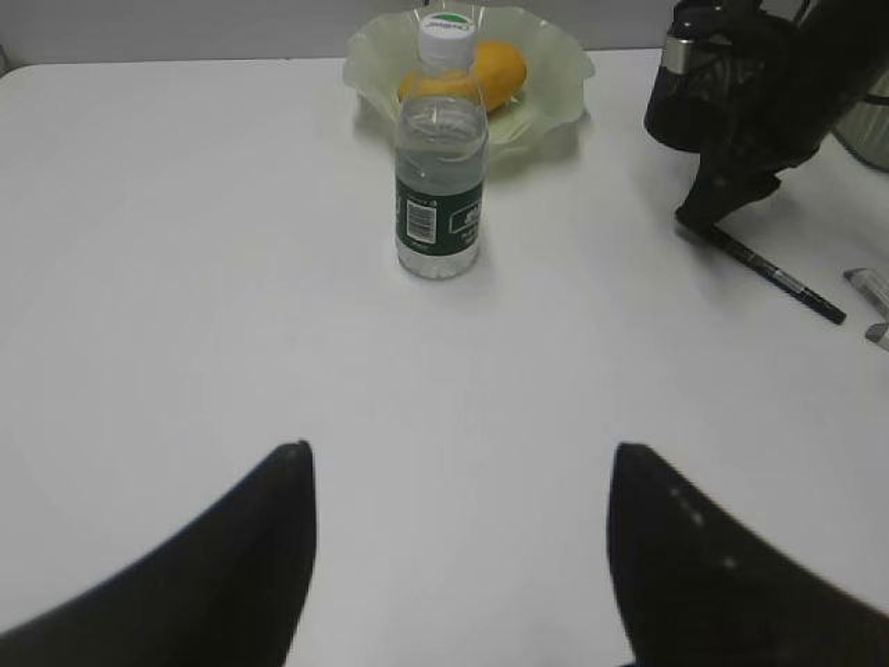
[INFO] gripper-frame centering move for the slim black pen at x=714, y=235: right by 19 centimeters; down by 5 centimeters
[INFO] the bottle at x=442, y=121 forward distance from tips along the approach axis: 30 centimeters
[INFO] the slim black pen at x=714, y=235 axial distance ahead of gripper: 39 centimeters
